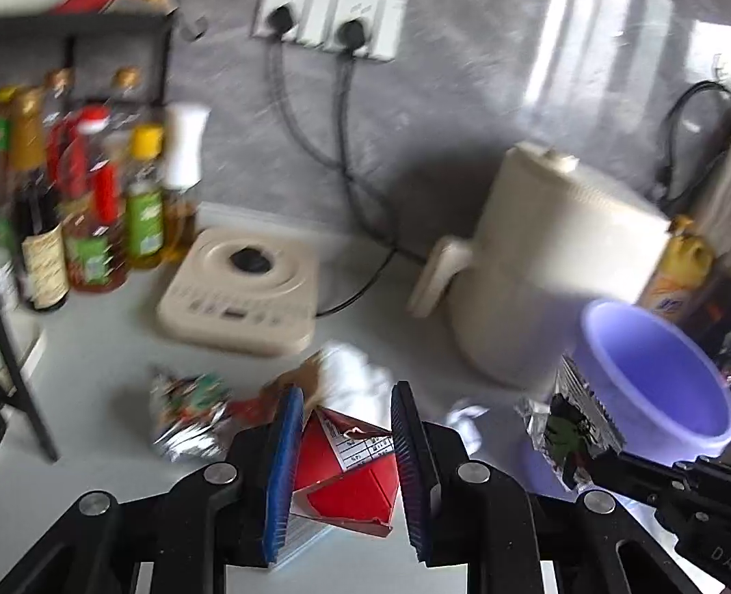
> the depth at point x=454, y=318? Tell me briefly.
In this image, the depth of point x=454, y=318 is roughly 539 millimetres.
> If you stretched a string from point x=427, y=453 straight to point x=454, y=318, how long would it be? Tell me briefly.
A straight line from point x=427, y=453 to point x=454, y=318 would be 464 millimetres long.
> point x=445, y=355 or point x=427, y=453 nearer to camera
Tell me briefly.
In the depth comparison of point x=445, y=355 and point x=427, y=453, the closer one is point x=427, y=453.
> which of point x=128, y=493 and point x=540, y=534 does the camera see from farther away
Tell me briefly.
Comparing point x=540, y=534 and point x=128, y=493, the more distant object is point x=128, y=493.
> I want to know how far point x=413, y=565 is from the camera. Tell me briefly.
Point x=413, y=565 has a depth from the camera of 283 millimetres.
